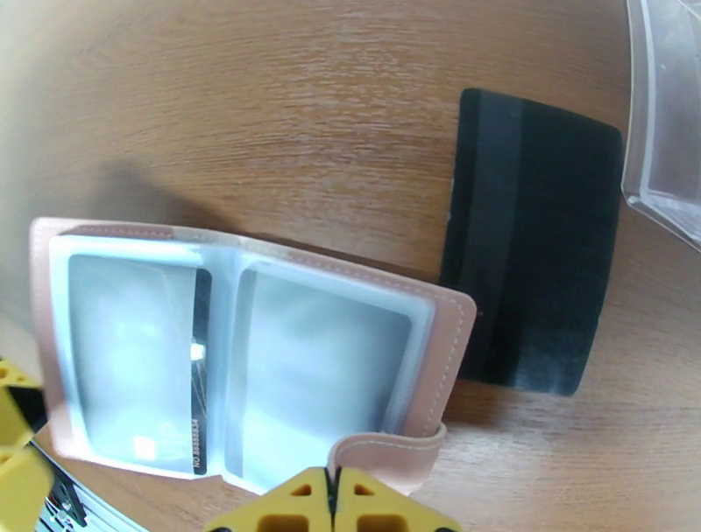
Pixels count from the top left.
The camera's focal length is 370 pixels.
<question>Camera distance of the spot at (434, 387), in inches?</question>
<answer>Depth: 3.9 in.</answer>
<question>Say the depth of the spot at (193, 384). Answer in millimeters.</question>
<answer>The spot at (193, 384) sits about 114 mm away.</answer>
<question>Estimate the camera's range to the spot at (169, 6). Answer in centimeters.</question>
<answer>It's 10.4 cm away.</answer>
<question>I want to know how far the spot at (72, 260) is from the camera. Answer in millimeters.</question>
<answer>I'd say 94 mm.</answer>
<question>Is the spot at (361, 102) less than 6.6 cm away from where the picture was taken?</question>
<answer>No</answer>
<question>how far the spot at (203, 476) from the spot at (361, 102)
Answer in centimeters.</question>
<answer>My estimate is 14.4 cm.</answer>
